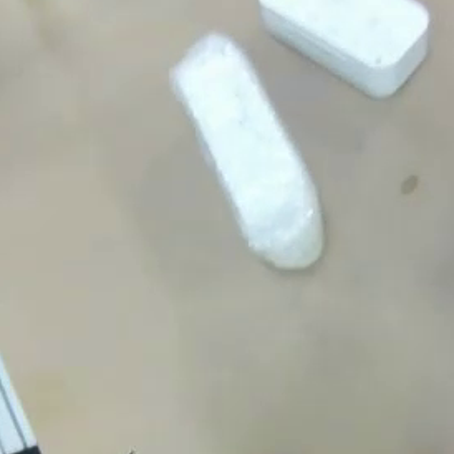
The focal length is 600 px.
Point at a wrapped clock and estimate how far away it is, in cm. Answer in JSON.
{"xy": [247, 174], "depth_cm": 37.9}
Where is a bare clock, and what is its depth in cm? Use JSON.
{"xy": [345, 20], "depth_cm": 42.5}
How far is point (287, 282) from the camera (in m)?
0.44
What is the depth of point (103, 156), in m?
0.49
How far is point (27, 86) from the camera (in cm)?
51.8
